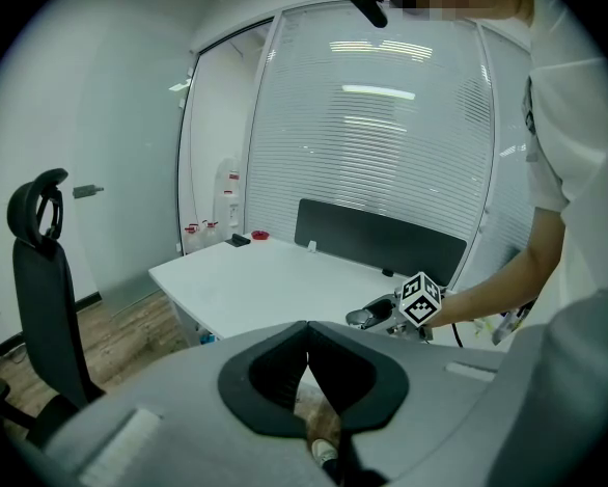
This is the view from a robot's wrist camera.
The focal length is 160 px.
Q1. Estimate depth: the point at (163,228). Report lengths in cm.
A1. 121.9 cm

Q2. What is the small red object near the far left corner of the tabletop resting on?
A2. The white desk

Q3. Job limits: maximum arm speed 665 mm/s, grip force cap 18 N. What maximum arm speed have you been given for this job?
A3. 665 mm/s

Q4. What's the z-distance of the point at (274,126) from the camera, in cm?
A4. 73.3 cm

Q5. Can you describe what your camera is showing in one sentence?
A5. An office space with a white desk, a black office chair on the left, glass partitions with blinds, and a person on the right whose hand is by a device bearing a cube with black-and-white markers.

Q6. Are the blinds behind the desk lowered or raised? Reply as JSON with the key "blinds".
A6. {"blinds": "lowered"}

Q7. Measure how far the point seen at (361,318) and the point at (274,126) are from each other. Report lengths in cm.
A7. 96.1 cm

